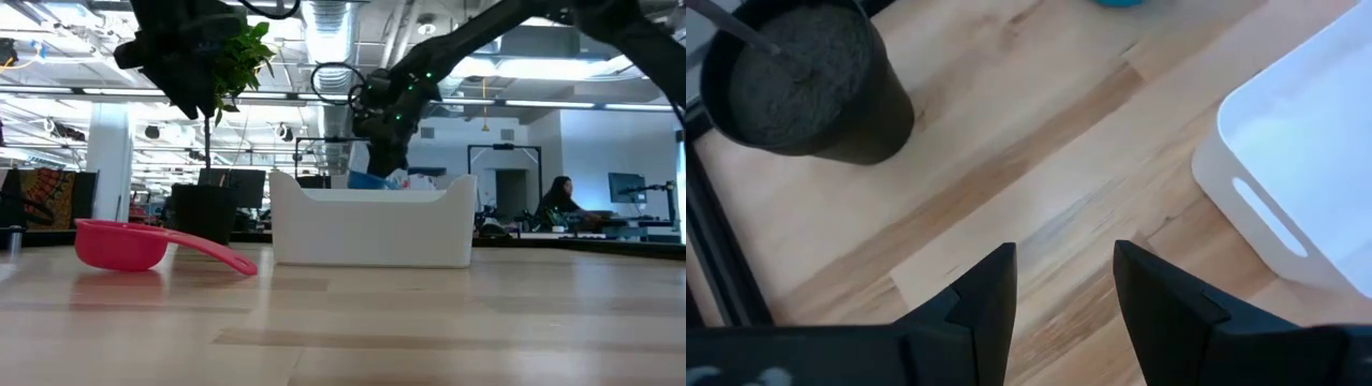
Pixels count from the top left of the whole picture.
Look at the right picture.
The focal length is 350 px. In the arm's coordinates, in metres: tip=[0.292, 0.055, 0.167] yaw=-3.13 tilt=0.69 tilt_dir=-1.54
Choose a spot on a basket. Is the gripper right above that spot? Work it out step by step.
Basket: pixel (1288, 182)
Spot straight below the gripper: (1048, 295)
Gap right in the image ≈ 0.194 m
Gap up in the image ≈ 0.085 m
Image right, in the arm's axes = (cos(yaw), sin(yaw)) = (cos(-3.13), sin(-3.13)) = (-1.000, -0.012)
Image up, in the arm's axes = (-sin(yaw), cos(yaw)) = (0.012, -1.000)
Move = gap right × image right + gap up × image up = 0.194 × (-1.000, -0.012) + 0.085 × (0.012, -1.000) = (-0.193, -0.087) m
New position = tip + move = (0.292, 0.055) + (-0.193, -0.087) = (0.099, -0.032) m
Length of the move = √((-0.193)² + (-0.087)²) = 0.212 m
Lined up (within 0.02 m)? 0.212 ≥ 0.02, so no
